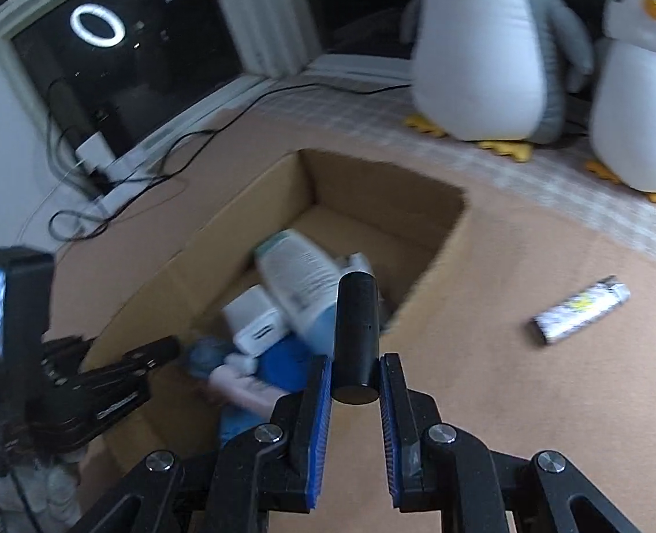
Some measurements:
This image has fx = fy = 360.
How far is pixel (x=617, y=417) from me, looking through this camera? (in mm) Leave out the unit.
153
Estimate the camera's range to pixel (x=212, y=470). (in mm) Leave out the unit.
68
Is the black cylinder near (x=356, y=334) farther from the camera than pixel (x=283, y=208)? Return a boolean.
False
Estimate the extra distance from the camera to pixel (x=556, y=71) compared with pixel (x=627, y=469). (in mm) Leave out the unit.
124
